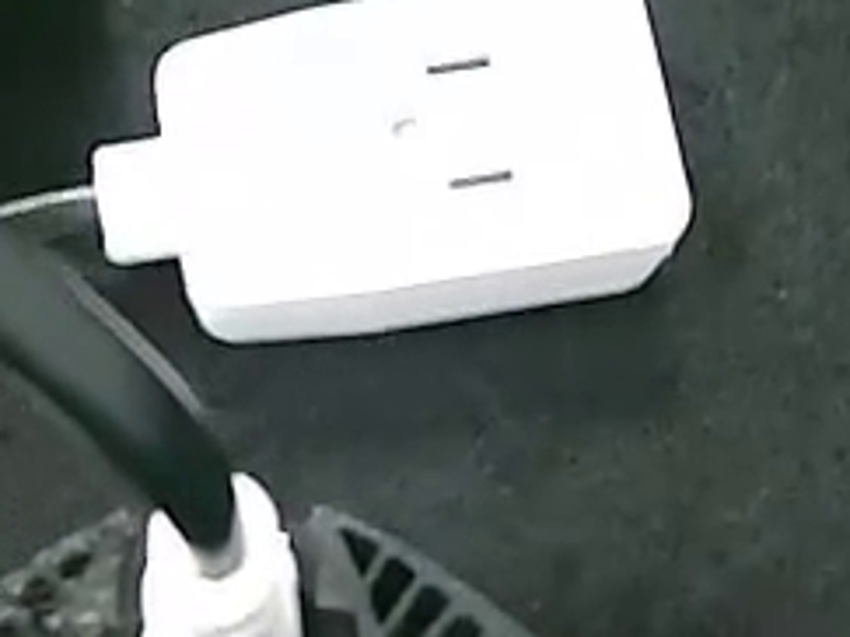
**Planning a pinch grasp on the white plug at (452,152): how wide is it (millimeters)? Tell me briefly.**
About 32mm across.

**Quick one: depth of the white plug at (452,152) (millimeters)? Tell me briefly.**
The camera is 151mm from the white plug at (452,152).

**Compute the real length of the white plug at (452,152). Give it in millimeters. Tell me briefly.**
I'd put the white plug at (452,152) at 56mm.

